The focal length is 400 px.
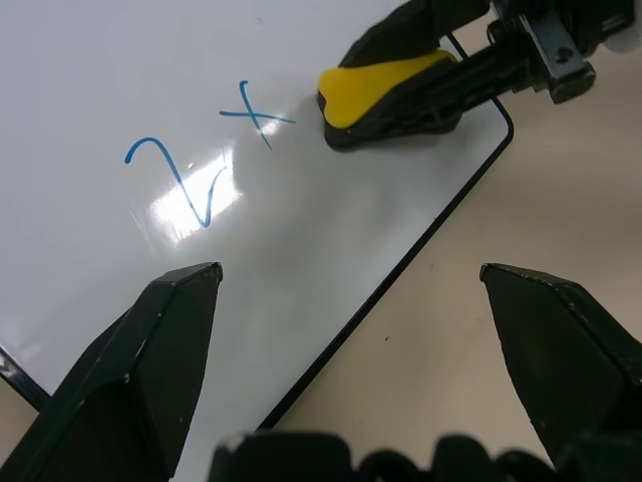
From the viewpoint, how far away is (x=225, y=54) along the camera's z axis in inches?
7.23

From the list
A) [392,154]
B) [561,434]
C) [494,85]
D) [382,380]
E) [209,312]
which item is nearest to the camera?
[561,434]

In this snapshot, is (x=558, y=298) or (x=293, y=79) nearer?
(x=558, y=298)

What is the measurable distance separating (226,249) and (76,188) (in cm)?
6.0

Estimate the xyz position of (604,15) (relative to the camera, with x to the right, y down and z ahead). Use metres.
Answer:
(0.100, -0.080, 0.138)

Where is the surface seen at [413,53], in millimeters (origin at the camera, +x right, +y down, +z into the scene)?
(43, -88, 182)

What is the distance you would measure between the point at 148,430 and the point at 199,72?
158mm

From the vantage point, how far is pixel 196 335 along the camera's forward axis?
0.273ft

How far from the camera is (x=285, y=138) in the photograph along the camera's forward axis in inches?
7.43

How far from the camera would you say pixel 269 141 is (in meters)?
0.185

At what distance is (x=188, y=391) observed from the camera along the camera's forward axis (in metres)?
0.077

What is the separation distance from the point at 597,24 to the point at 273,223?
14.4 centimetres

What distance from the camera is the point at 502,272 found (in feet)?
0.315

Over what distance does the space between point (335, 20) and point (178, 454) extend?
21.8 centimetres

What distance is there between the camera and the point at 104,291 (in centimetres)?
14.4

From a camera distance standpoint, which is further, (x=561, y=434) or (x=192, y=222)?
(x=192, y=222)

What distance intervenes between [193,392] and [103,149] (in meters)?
0.115

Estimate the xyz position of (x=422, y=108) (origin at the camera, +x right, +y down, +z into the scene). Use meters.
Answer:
(0.040, -0.053, 0.157)

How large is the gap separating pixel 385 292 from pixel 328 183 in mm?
61

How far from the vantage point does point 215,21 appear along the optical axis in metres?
0.184

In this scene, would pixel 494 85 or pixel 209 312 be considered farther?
pixel 494 85

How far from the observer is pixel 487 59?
147 mm

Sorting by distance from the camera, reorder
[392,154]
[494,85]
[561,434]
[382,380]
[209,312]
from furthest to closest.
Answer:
1. [392,154]
2. [382,380]
3. [494,85]
4. [209,312]
5. [561,434]
